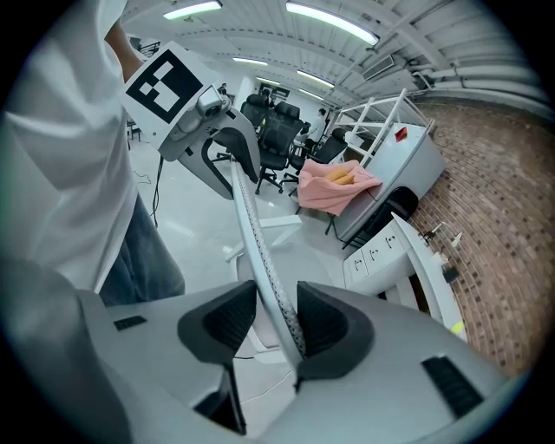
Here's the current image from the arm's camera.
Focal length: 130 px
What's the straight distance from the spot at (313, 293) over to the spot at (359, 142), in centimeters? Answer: Roughly 293.7 centimeters.
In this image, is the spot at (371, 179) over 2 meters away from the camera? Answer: no
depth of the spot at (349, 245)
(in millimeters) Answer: Its depth is about 1558 millimeters.
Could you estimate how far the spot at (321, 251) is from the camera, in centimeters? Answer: Its depth is about 133.7 centimeters.
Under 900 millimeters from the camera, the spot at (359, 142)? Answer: no
